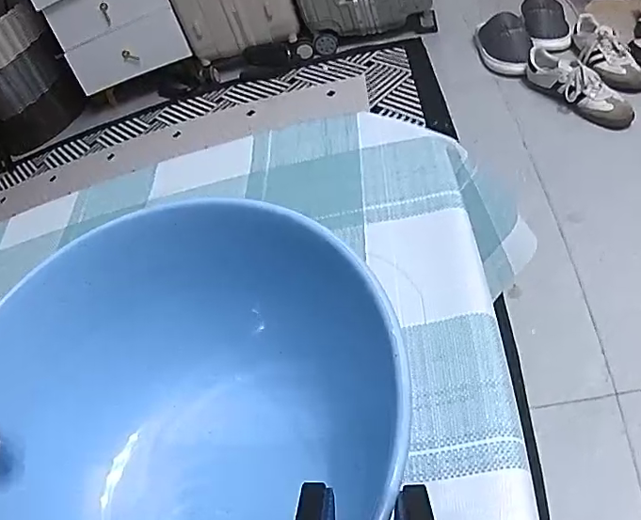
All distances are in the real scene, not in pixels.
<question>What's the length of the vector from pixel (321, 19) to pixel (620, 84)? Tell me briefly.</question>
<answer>Roughly 0.9 m.</answer>
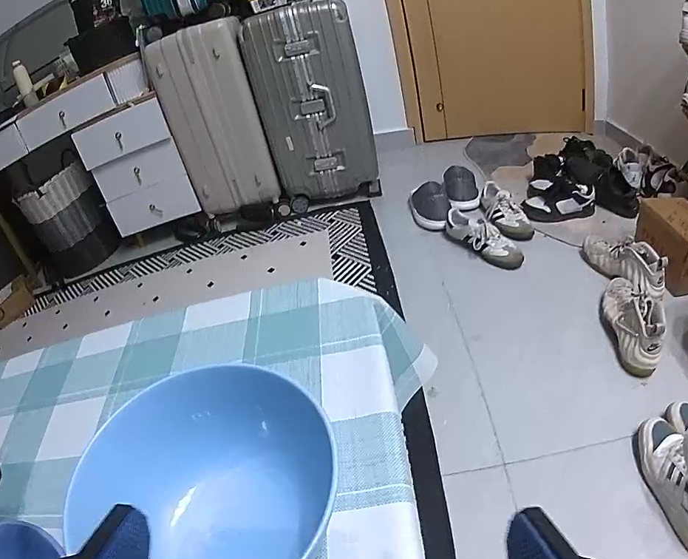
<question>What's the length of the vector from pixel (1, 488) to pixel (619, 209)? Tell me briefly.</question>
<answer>Roughly 1.9 m.</answer>
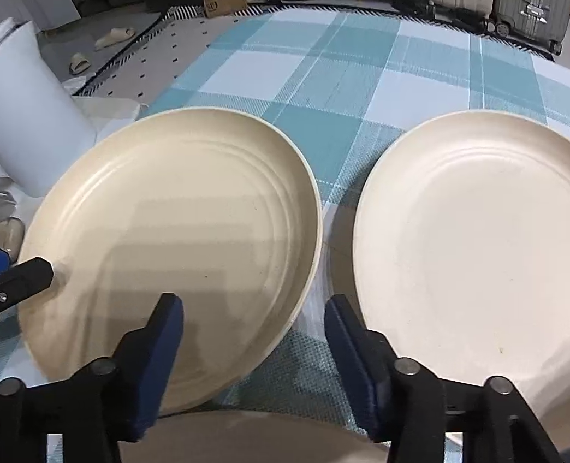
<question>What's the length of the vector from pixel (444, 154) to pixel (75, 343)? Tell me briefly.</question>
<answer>Roughly 0.3 m.</answer>
